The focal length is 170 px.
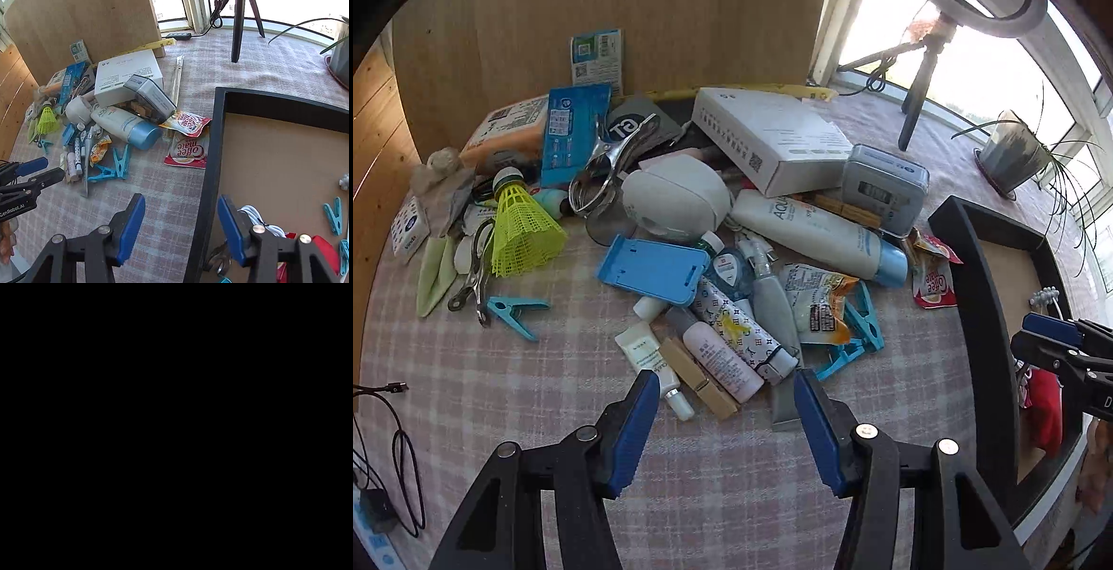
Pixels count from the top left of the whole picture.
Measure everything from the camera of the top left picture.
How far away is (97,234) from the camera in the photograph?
0.067 metres

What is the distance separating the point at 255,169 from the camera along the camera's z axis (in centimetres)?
19.7

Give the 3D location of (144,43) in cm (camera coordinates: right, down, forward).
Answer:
(-6.7, -21.7, 32.3)

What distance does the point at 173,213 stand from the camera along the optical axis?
199 millimetres

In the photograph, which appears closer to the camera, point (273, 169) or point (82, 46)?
point (273, 169)

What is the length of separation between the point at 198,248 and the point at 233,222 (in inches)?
3.22

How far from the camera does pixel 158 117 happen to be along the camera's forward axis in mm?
250

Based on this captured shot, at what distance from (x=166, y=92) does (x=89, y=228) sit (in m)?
0.263

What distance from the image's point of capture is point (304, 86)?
23.3 cm

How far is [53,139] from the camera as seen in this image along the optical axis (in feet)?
1.077

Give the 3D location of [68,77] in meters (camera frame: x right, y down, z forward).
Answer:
(-0.285, -0.177, 0.363)

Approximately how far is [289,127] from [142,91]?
0.701ft

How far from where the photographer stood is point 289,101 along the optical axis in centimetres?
18.2

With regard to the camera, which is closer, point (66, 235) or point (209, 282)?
point (209, 282)

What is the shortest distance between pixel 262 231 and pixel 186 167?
6.26 inches

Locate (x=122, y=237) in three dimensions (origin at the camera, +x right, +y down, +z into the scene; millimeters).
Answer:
(-26, 45, 69)

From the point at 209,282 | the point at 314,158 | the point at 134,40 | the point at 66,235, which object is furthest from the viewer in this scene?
the point at 134,40

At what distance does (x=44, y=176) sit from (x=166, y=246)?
18.1cm

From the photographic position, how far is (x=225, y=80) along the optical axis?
10.81 inches

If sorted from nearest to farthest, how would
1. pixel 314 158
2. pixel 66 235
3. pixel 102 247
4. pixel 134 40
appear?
1. pixel 102 247
2. pixel 314 158
3. pixel 66 235
4. pixel 134 40

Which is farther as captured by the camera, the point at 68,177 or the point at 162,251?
the point at 68,177

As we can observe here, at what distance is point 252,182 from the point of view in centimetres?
19.0

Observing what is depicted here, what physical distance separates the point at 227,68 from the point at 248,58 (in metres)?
0.059
